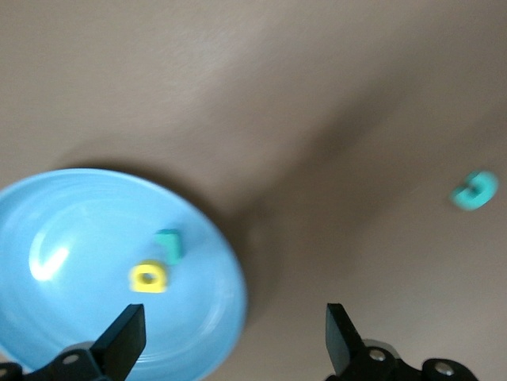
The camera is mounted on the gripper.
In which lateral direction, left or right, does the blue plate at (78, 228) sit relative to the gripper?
left
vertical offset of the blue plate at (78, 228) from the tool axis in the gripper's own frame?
up 1.3 inches
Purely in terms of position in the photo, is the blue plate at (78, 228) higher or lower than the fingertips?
higher
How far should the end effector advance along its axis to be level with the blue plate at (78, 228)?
2.3 inches
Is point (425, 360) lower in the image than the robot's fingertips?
yes
